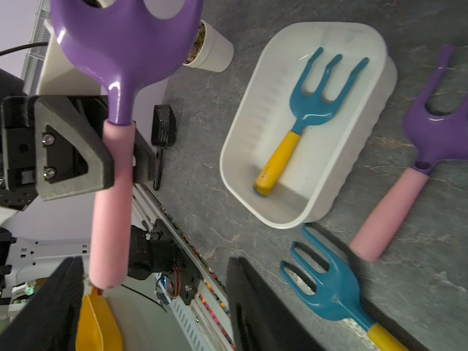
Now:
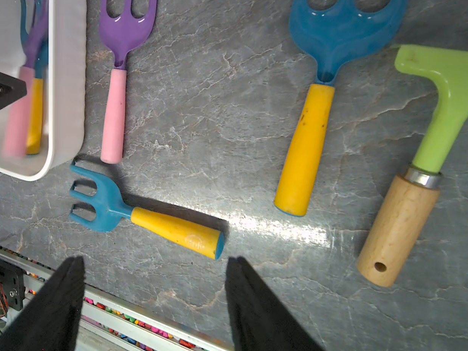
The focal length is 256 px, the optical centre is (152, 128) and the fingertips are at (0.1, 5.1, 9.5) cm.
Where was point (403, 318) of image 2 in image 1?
out of view
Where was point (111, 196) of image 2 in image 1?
[345, 289]
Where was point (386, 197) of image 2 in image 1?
out of view
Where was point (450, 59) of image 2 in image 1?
out of view
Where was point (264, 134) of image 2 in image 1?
out of view
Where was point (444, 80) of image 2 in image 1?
out of view
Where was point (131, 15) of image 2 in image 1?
[467, 121]
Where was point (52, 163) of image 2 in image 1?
[298, 224]
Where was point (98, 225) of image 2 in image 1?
[311, 303]
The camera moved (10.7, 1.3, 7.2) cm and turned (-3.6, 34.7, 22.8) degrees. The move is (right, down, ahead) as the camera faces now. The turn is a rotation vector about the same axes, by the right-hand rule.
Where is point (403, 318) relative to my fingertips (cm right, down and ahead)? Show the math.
In image 1: out of view, so can't triangulate
Estimated depth ≈ 20.4 cm
Right of the camera ≈ 20.0 cm
Down from the camera ≈ 14.2 cm
Offset = (right, down, depth) − fingertips = (20.0, 14.2, 20.4) − (0.1, 5.1, 9.5) = (19.9, 9.1, 10.9) cm
Between the fingers? no
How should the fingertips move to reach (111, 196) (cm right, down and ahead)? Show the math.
In image 1: (345, 289)
Lens distortion: small
With the camera's turn undone = (345, 289) rotated by (3.6, -34.7, -22.8) degrees = (193, 195)
Disparity in x = 193 − 111 = 82 px
Pixels from centre = 193 − 152 = 41 px
Depth = (focal length × move right − pixels from centre × move ahead) ÷ disparity = (256 × 10.7 − 41 × 7.2) ÷ 82 = (2739.2 − 295.2) ÷ 82 = 2444 ÷ 82 = 29.8 cm
Right of the camera ≈ -4.7 cm
Down from the camera ≈ 7.4 cm
Offset = (right, down, depth) − fingertips = (-4.7, 7.4, 29.8) − (0.1, 5.1, 9.5) = (-4.8, 2.3, 20.3) cm
Between the fingers? no
